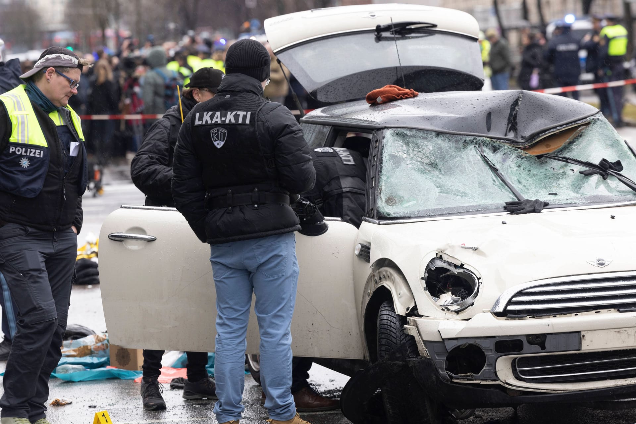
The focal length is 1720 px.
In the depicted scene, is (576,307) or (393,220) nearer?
(576,307)

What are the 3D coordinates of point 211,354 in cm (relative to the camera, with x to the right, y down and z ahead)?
(-76, 102, 1220)

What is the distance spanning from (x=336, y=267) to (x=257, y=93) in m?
1.23

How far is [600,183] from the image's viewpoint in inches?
371

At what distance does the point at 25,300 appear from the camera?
8664 millimetres

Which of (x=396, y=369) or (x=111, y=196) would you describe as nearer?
(x=396, y=369)

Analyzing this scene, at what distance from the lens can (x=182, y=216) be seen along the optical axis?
9492mm

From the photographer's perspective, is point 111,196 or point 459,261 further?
point 111,196

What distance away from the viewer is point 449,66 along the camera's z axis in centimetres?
1332

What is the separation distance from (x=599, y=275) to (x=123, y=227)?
3.02 metres

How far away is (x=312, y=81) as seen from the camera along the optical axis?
12883 mm

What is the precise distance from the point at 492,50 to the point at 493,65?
15.4 inches

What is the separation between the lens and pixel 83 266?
16.9 m

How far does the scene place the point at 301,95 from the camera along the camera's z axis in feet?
87.5

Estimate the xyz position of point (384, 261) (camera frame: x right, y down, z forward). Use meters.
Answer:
(0.34, 0.25, 8.62)

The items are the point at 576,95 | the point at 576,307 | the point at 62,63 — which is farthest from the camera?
the point at 576,95

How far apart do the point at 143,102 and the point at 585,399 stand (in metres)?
26.3

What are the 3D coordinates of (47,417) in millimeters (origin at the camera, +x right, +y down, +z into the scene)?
(-1584, 1205, 10062)

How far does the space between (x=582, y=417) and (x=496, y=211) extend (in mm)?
1327

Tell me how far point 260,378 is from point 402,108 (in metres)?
2.29

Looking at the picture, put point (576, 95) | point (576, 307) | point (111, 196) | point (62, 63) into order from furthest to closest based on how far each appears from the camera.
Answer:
point (576, 95) → point (111, 196) → point (62, 63) → point (576, 307)

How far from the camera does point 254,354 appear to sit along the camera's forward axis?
414 inches

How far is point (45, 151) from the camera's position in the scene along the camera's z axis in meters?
8.82
